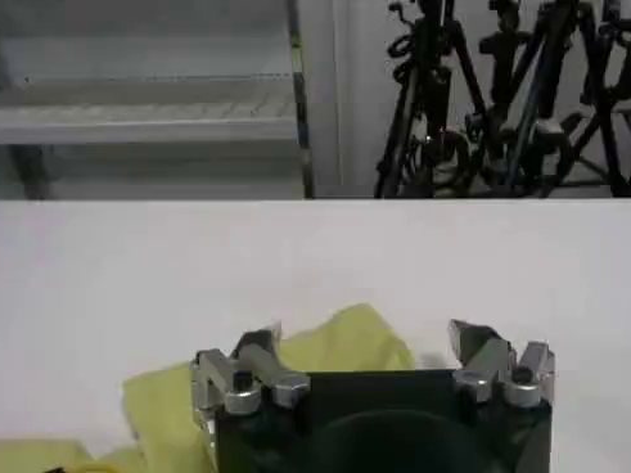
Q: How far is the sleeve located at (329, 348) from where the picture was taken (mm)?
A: I'd estimate 247 mm.
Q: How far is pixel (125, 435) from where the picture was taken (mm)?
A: I'd estimate 214 mm.
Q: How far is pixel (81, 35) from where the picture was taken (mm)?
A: I'd estimate 1197 mm.
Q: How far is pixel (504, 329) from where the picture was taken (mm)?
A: I'd estimate 246 mm.
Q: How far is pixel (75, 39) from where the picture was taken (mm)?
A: I'd estimate 1205 mm.
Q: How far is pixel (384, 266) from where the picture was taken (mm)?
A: I'd estimate 311 mm.
